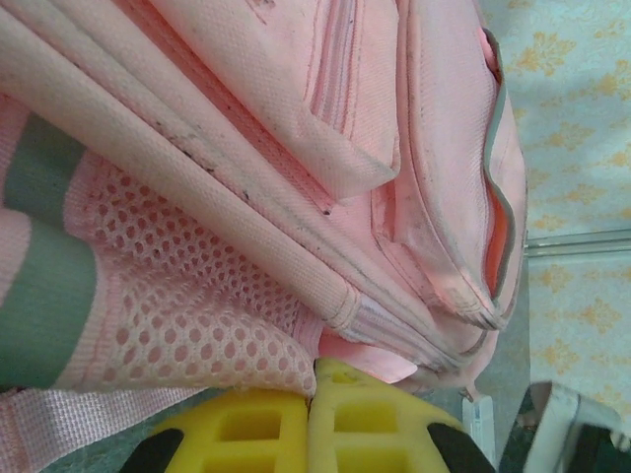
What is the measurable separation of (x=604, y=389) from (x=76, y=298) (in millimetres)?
767

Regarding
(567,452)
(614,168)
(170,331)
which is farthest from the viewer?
(614,168)

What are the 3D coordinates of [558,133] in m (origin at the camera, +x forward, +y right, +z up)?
(0.505, 0.326, 0.137)

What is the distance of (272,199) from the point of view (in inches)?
2.85

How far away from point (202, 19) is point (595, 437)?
164mm

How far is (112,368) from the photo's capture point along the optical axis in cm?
5.2

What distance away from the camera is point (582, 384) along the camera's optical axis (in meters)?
0.617

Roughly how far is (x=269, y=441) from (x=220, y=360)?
15 millimetres

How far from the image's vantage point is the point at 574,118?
47.9cm

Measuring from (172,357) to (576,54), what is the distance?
50.8cm

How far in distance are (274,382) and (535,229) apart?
2.540ft

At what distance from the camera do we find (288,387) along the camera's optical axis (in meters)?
0.071

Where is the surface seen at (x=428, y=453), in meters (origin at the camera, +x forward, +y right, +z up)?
(0.056, 0.017, -0.032)

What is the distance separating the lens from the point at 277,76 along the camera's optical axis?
0.070 meters

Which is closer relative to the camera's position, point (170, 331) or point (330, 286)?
point (170, 331)

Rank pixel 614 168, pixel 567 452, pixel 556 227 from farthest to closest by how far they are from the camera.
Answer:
1. pixel 556 227
2. pixel 614 168
3. pixel 567 452

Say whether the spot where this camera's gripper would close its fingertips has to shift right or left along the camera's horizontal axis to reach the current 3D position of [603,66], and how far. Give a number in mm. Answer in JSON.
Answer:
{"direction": "right", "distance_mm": 314}

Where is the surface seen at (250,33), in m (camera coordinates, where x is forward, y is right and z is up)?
(0.066, -0.010, 0.035)

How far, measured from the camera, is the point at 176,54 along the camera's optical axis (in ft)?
0.210

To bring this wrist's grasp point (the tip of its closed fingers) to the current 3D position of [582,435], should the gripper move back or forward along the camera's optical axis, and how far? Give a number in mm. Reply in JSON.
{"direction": "forward", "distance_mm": 35}

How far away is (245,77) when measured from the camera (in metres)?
0.067

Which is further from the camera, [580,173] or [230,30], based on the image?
[580,173]

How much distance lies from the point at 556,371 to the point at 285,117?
75.2 centimetres

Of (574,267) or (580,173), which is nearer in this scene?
(580,173)

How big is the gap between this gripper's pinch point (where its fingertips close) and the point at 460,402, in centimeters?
34.9

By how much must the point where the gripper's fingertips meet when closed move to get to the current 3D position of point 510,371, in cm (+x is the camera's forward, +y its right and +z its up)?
(43.1, 27.1, -14.9)

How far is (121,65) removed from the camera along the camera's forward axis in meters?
0.054
